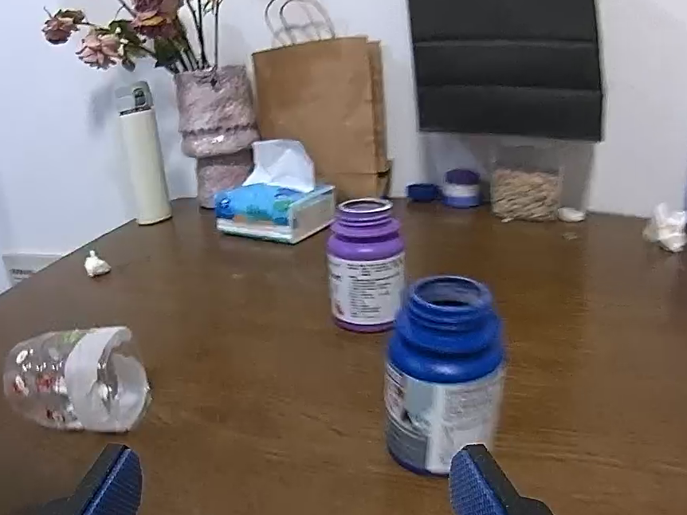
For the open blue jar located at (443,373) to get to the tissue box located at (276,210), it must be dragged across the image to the left.
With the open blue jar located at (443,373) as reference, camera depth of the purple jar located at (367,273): farther.
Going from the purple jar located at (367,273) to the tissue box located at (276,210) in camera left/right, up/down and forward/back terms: 7.8 cm to the left, 9.7 cm up and 22.0 cm forward.
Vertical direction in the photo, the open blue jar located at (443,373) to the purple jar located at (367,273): up.
